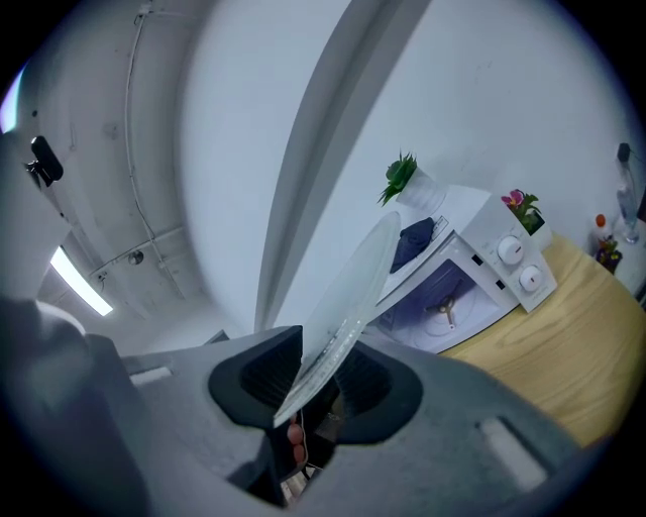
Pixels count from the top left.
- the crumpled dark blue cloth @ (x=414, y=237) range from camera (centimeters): 26
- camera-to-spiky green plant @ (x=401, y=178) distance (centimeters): 30
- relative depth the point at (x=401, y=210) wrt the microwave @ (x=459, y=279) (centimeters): 12
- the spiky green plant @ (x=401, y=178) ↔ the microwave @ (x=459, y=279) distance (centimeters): 36
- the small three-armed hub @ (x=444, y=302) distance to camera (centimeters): 39
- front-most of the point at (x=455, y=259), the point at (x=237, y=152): point at (x=455, y=259)
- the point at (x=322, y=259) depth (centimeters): 80
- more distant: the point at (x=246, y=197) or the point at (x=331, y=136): point at (x=246, y=197)
